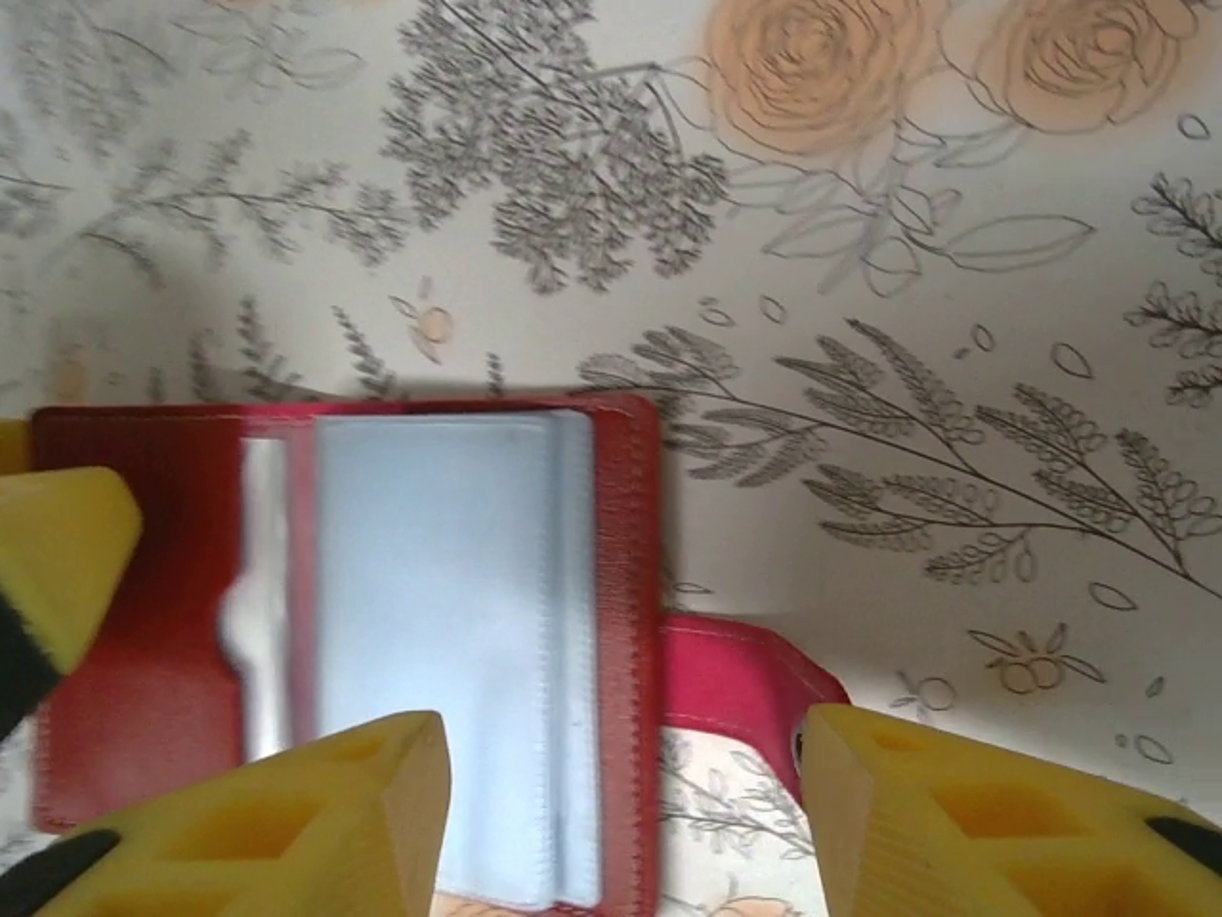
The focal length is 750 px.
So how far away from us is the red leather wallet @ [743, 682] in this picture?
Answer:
13.4 centimetres.
